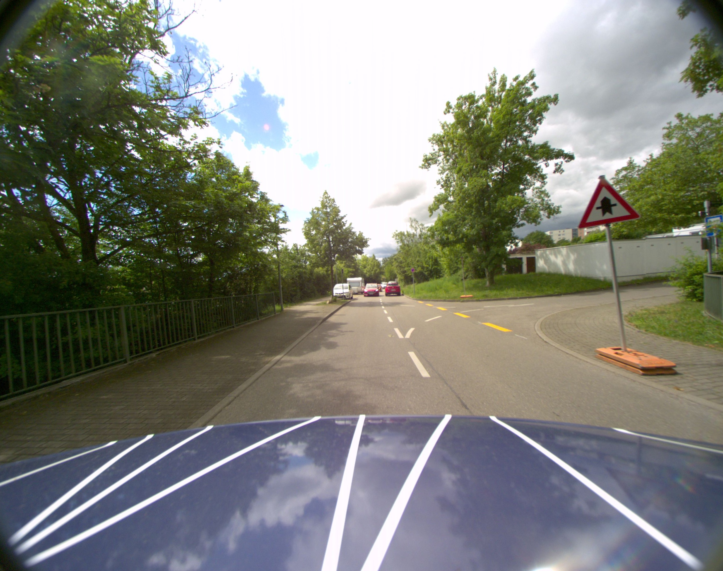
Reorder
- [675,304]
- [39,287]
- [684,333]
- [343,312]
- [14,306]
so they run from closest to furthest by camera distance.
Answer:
[14,306]
[39,287]
[684,333]
[675,304]
[343,312]

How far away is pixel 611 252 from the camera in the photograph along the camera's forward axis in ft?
57.6

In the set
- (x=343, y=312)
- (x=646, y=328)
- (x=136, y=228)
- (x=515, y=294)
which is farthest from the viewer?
(x=515, y=294)

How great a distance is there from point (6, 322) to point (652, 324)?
13524 mm

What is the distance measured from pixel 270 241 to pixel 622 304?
49.8ft

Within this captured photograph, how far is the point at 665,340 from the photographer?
518cm

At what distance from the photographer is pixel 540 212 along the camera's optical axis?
15.5 metres

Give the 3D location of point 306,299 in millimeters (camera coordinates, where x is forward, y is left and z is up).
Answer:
(26583, 5890, -1163)

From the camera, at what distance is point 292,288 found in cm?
2337

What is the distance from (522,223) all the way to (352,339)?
55.2 ft

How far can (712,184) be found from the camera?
20.6m

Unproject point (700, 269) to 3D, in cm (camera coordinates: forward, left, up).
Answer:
(868, -1154, 63)

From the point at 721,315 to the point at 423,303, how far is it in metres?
13.2

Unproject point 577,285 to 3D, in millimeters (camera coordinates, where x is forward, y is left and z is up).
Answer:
(17182, -14541, 167)

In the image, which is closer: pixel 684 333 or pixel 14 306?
pixel 14 306

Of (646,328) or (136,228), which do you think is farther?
(136,228)

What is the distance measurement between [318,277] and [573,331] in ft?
89.0

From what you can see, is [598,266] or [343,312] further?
[598,266]

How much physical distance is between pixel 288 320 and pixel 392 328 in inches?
194

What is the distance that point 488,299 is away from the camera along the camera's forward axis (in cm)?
1687

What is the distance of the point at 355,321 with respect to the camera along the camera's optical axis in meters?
11.1

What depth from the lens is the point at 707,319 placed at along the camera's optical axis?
20.0 ft

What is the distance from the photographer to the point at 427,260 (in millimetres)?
39355
